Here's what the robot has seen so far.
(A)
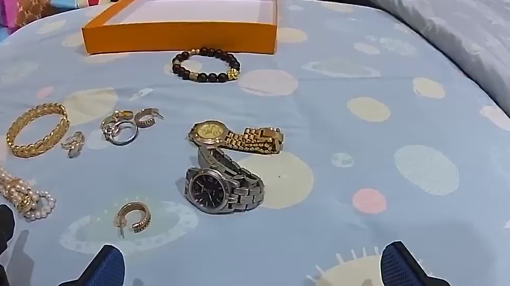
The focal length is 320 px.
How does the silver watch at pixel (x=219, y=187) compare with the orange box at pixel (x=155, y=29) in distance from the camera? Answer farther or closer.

Closer

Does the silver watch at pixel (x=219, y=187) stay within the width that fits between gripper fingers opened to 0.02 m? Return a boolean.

False

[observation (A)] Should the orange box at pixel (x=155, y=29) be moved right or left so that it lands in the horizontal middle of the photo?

Right

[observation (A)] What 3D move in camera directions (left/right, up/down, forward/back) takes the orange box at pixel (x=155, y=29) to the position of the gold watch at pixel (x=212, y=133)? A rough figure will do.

Right 0.07 m / down 0.11 m / back 0.08 m

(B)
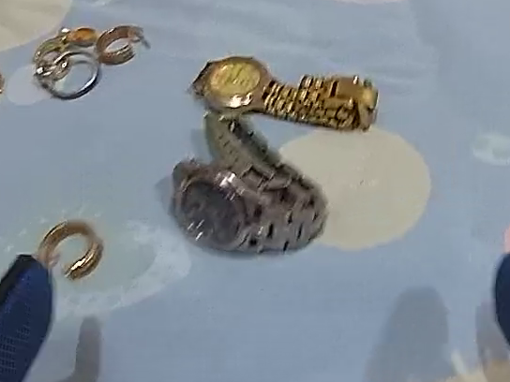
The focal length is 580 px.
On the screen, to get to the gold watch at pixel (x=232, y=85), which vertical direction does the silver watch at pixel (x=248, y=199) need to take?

Up

